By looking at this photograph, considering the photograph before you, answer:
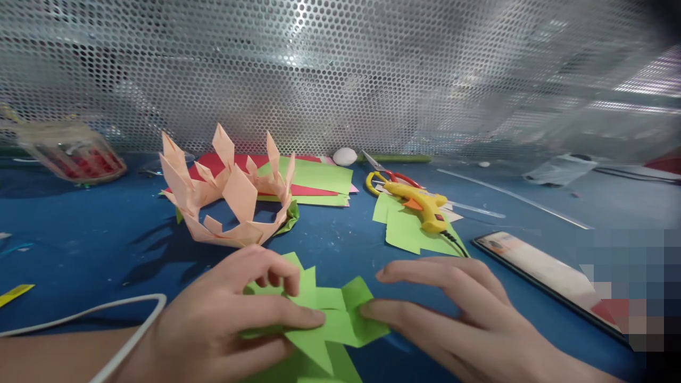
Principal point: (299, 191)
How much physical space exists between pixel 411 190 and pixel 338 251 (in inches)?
8.10

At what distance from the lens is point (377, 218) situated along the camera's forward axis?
10.63 inches

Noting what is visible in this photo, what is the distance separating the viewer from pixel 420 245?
0.745ft

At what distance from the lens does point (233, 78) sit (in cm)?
32.3

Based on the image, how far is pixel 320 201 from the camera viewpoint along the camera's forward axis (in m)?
0.290

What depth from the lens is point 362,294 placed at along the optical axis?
0.141 metres

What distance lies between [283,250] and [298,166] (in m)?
0.278

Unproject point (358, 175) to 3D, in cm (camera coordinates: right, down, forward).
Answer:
(13.9, -4.9, 39.9)

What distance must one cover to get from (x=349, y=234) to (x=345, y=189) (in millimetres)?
127

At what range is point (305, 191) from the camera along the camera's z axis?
31.2cm

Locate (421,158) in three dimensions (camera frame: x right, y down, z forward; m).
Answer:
(0.369, -0.131, 0.511)

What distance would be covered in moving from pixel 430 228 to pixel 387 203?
0.255 feet

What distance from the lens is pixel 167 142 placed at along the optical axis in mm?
166

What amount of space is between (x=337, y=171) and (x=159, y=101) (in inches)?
16.49

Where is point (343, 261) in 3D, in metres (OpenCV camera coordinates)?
(0.051, 0.109, 0.197)

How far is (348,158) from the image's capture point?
1.395ft

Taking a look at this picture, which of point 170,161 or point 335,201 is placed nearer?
point 170,161

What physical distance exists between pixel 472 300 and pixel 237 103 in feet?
1.547

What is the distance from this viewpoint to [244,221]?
0.157 metres
